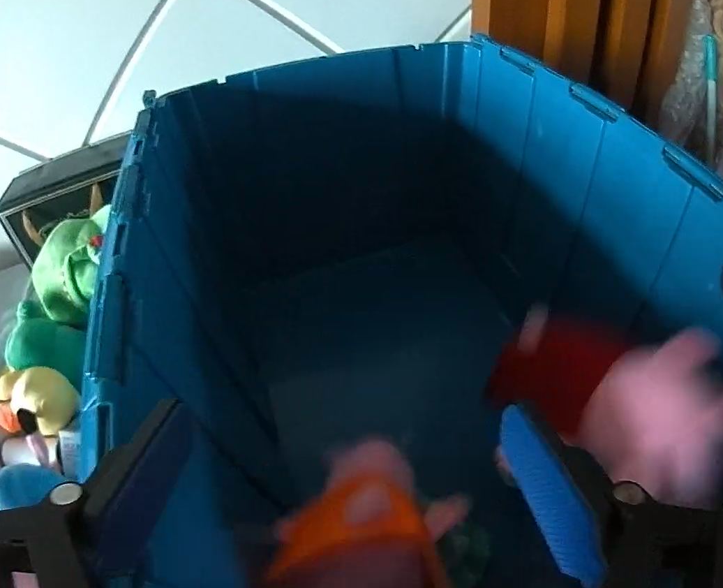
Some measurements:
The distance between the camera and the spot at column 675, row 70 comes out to 0.654 m.
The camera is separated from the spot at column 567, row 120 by 0.353 m.
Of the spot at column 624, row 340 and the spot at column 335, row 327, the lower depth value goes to the spot at column 624, row 340.
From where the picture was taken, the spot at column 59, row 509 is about 0.060 m away.
